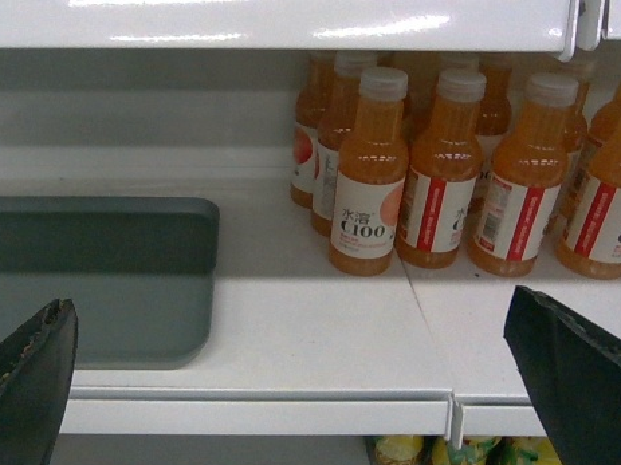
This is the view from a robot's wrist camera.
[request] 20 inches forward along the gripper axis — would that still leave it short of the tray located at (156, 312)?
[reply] no
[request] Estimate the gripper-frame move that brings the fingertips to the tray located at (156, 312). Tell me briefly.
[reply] Move 9 centimetres left, 26 centimetres down and 28 centimetres forward.
